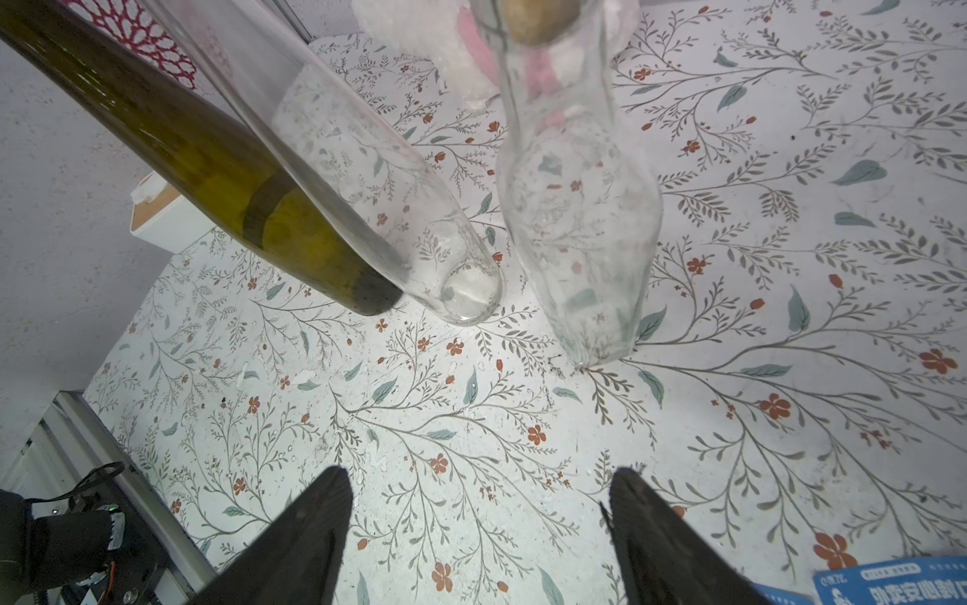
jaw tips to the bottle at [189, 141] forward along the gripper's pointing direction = 154 mm.
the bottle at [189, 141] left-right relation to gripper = Left.
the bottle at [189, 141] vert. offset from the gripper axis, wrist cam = Up: 74 mm.
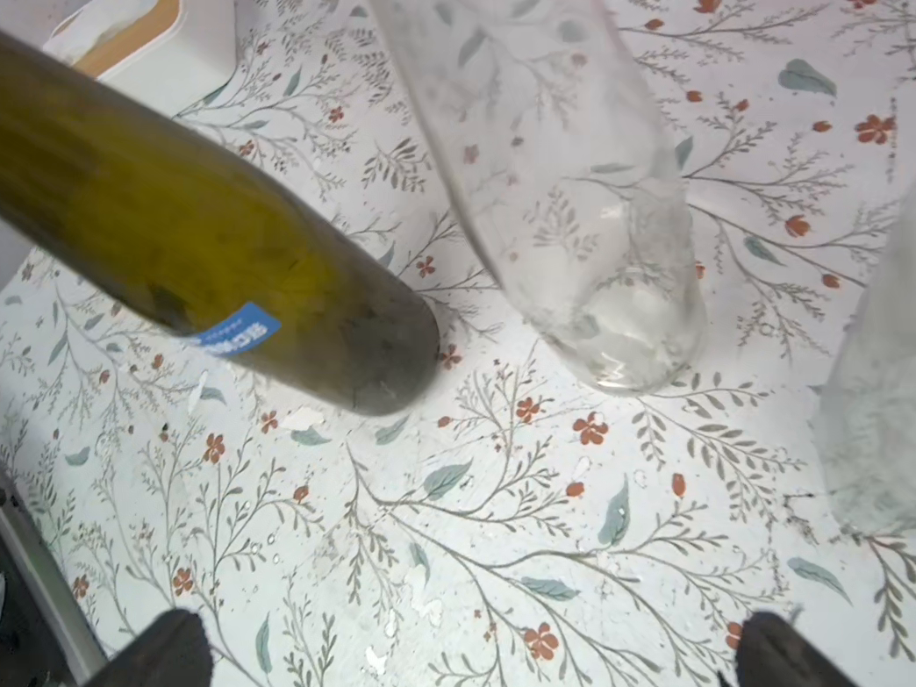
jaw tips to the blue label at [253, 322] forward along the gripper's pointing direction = 135 mm.
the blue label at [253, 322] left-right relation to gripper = Left.
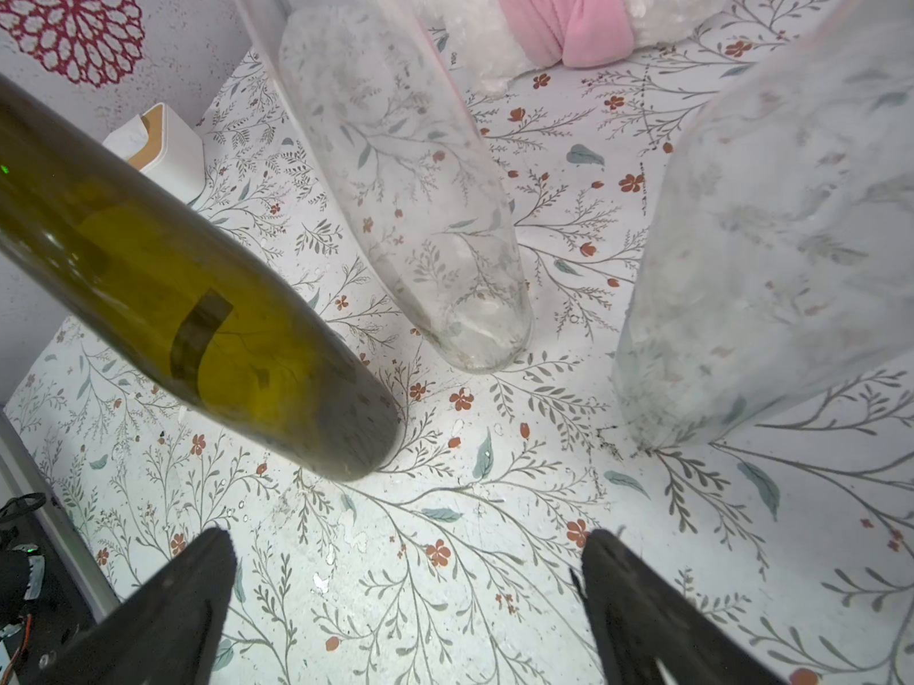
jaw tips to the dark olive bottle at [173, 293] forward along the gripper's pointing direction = 63 mm.
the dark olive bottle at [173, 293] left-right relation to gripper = Left.
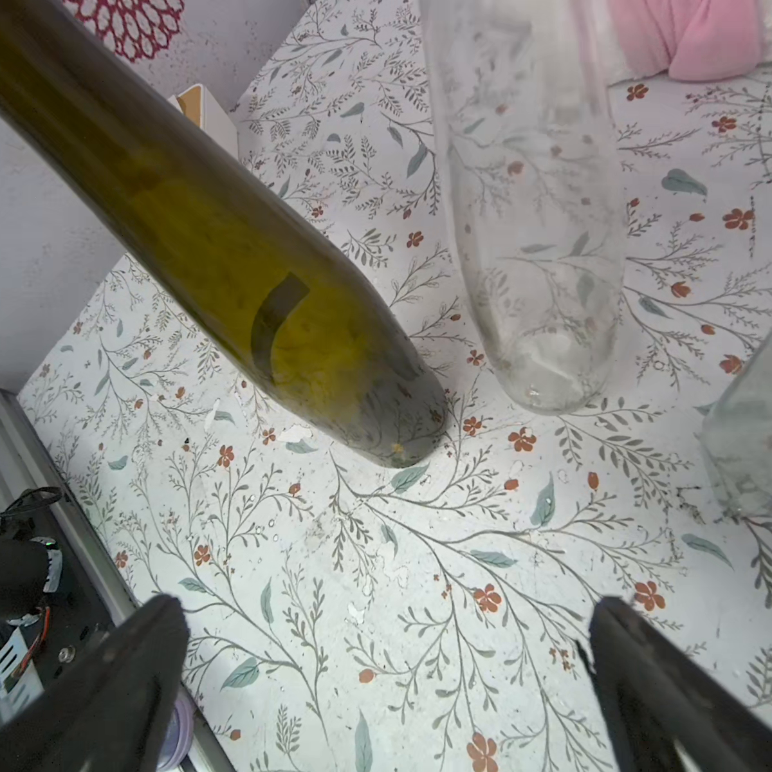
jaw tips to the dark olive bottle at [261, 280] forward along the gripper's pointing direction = 87 mm.
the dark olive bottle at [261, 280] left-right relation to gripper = Left.
